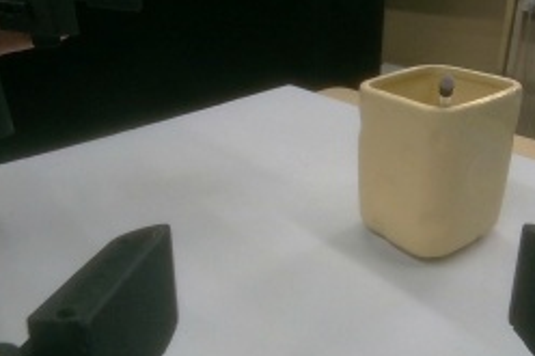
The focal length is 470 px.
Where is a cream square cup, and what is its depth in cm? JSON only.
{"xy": [434, 147], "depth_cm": 27.5}
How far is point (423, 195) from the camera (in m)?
0.293
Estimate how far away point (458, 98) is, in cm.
33.8
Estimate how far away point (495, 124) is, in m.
0.283
